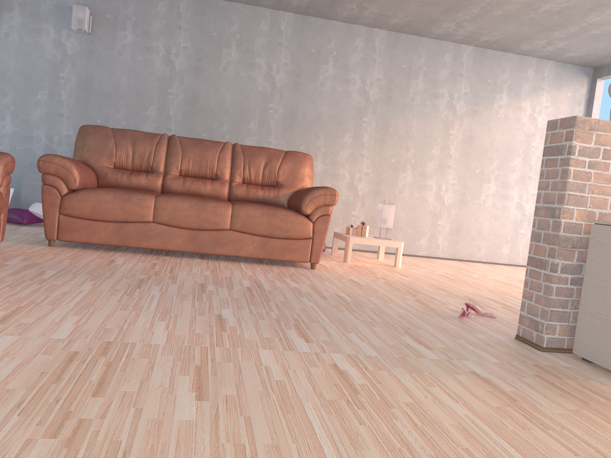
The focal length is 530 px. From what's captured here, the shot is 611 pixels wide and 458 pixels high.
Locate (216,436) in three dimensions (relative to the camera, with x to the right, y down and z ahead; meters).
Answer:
(-0.21, 0.48, 1.23)

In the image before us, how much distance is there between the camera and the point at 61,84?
17.3ft

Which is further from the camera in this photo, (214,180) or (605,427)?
(214,180)

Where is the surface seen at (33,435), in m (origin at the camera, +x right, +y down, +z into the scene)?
(-0.58, 0.44, 1.14)

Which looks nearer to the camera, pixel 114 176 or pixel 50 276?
pixel 50 276

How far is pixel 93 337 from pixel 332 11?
4545 mm

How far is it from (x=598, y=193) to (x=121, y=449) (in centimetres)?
220

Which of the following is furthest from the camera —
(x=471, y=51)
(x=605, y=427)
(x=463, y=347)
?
(x=471, y=51)

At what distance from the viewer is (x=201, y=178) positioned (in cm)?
462

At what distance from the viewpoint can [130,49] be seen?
536cm

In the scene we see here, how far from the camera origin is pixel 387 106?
19.4 ft

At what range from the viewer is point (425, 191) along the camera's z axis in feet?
20.0

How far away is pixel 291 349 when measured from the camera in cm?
198

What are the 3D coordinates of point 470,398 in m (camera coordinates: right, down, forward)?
(0.52, 0.54, 1.67)

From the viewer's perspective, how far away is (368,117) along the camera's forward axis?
5.89m

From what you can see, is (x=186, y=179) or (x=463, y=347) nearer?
(x=463, y=347)

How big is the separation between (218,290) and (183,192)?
5.73 feet

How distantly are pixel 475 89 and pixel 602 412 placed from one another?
16.5 feet

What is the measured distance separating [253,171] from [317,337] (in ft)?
8.90

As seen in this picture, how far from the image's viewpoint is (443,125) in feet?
19.9

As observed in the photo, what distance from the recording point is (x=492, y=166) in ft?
20.4

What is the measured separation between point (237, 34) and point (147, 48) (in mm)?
936

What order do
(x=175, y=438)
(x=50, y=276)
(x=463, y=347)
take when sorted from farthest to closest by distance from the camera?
1. (x=50, y=276)
2. (x=463, y=347)
3. (x=175, y=438)
